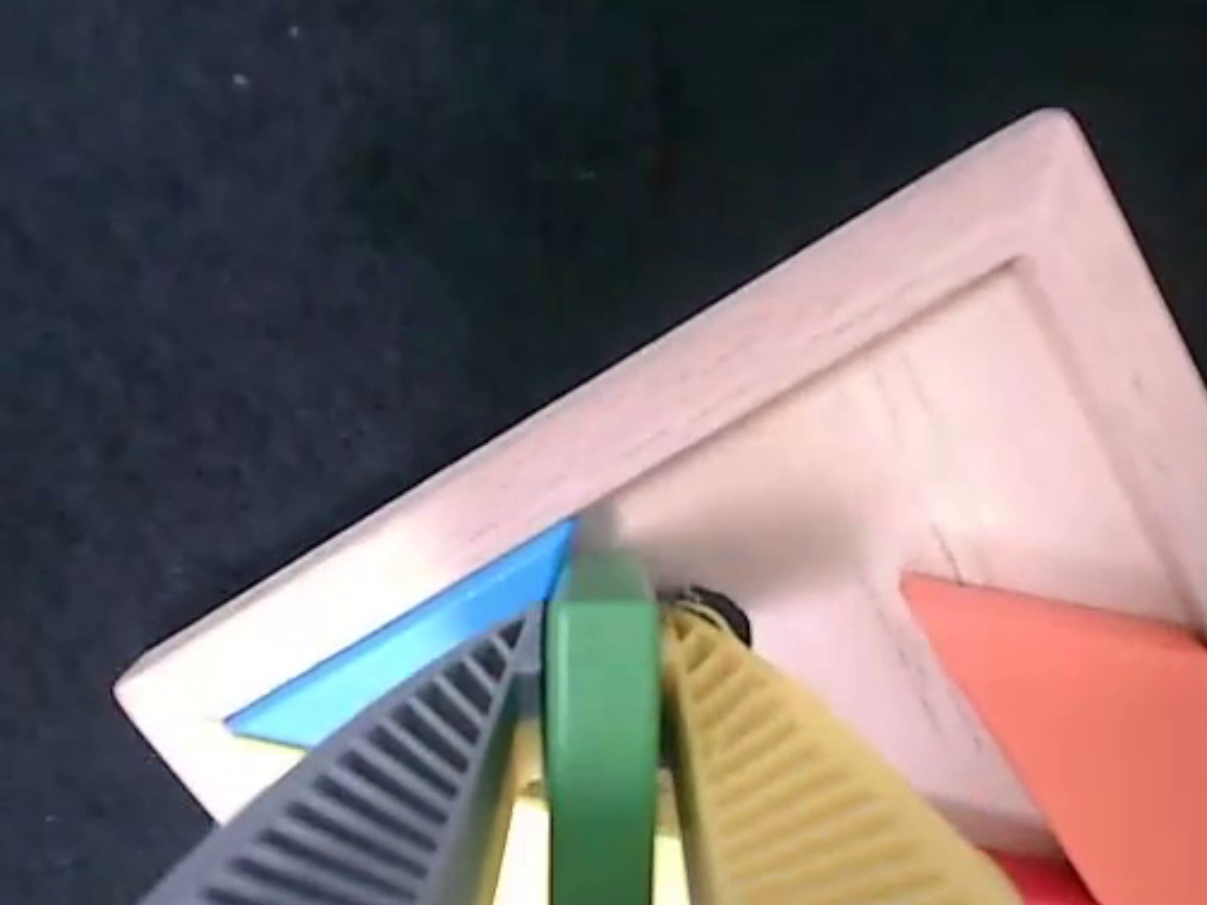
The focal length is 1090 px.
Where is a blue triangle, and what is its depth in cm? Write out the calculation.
Pixel: (415, 642)
Opposite edges: (258, 738), (569, 554)
Span in the image = √((569 - 258)² + (738 - 554)²) = 361 px
Real span ≈ 4.2 cm
Depth = focal length × real span / span in the image = 1090 × 4.2 / 361 = 12.7 cm
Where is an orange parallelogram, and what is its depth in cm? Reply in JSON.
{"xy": [1145, 750], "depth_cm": 12.1}
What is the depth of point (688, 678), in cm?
11.1
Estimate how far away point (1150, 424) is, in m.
0.111
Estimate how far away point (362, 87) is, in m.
0.104
